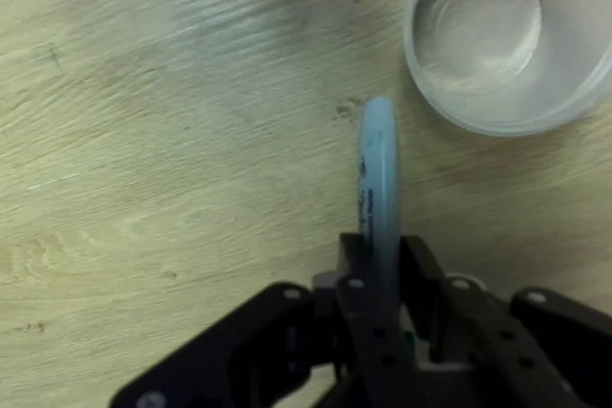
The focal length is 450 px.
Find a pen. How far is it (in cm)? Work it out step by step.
Position in the image: (379, 167)
Edge pixels: (376, 97), (380, 272)
Size in the image = sqrt((380 - 376)**2 + (272 - 97)**2) = 175 px
Actual size ~ 6.6 cm
Depth = focal length * actual size / size in the image = 450 * 6.6 / 175 = 17.0 cm
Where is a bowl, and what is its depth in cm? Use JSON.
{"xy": [571, 55], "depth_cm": 26.4}
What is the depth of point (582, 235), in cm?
33.4
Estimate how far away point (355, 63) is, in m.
0.304
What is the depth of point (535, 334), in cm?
11.6
